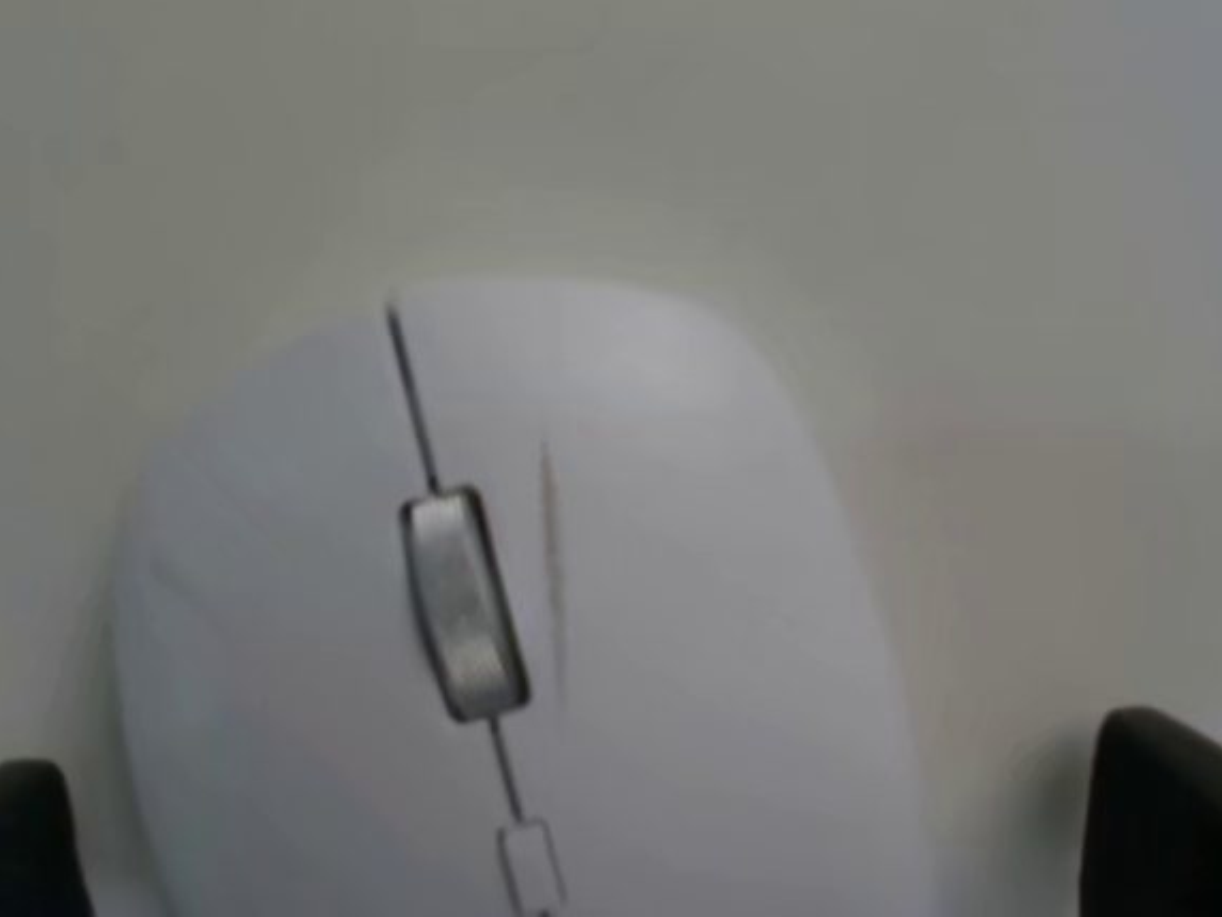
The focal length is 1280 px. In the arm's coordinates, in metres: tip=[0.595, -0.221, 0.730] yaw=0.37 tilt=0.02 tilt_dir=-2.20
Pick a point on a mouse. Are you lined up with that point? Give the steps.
Mouse: at (511, 618)
Where the gripper would land: (622, 743)
Offset right in the image ≈ -0.009 m
Offset up in the image ≈ 0.024 m
Image right, in the arm's axes = (cos(yaw), sin(yaw)) = (cos(0.37), sin(0.37)) = (0.932, 0.362)
Image up, in the arm's axes = (-sin(yaw), cos(yaw)) = (-0.362, 0.932)
Move = offset right × image right + offset up × image up = -0.009 × (0.932, 0.362) + 0.024 × (-0.362, 0.932) = (-0.017, 0.019) m
New position = tip + move = (0.595, -0.221) + (-0.017, 0.019) = (0.578, -0.202) m
Distance to move = √((-0.017)² + 0.019²) = 0.025 m
Lined up (within 0.02 m)? 0.025 ≥ 0.02, so no
